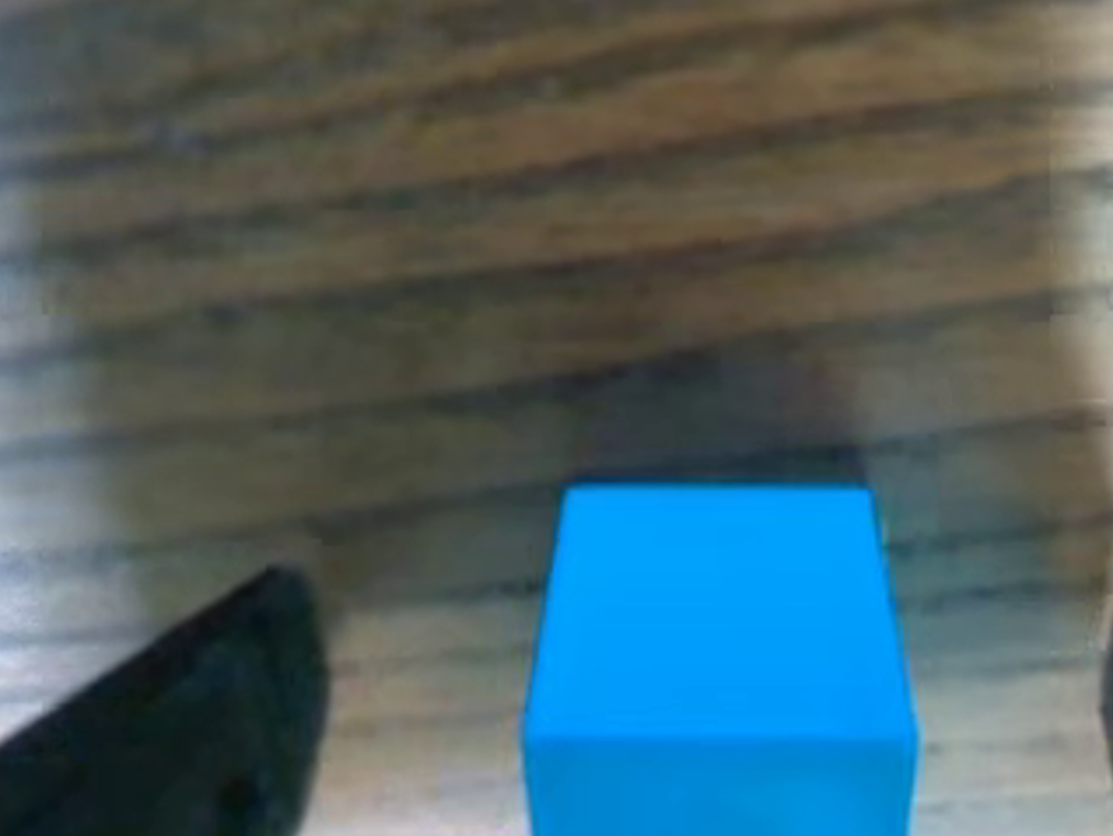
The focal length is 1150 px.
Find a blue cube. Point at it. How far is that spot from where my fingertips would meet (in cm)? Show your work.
Where the fingertips would meet: pixel (720, 624), depth ≈ 9.8 cm
Blue cube: pixel (719, 732), depth ≈ 7.2 cm
Ahead = object depth - fingertip depth = 7.2 - 9.8 = -2.6 cm
Right of the fingertips ≈ 0.0 cm
Down from the fingertips ≈ -0.1 cm
Straight-line distance = √(ahead² + right² + down²) = √((-2.6)² + 0.0² + (-0.1)²) = 2.6 cm
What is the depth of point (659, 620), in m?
0.080
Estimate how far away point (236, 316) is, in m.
0.088
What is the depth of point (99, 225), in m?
0.084
